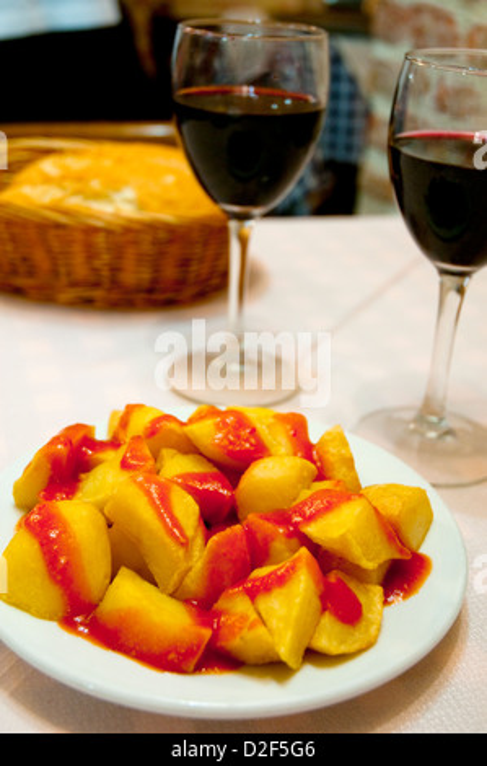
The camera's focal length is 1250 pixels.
depth from camera for the wine glass at 246,165
Give it in mm. Leave out the unit.
607
Is it the red wine in glass at 246,142 or the yellow potato at 160,525 that's closer to the camera?
yellow potato
How far does the glass foot at 233,377 lie from the point of view of this shot in mm? Leave out the unit.
626
Depth ordering question: the potato chunk at 149,625 in front of point 105,334 relative to the camera?
Yes
Depth of the glass stem at 442,356 from the viewer in mm? Leave out the unit.
576
Work out how far point 473,339 is from the camera's viewpoint. Give it in mm. Leave out the unit.
689
Point 201,160 — depth in mm? Leave out the unit.
615
From the camera, how far is point 191,134 in mm? Leave out the unit.
613
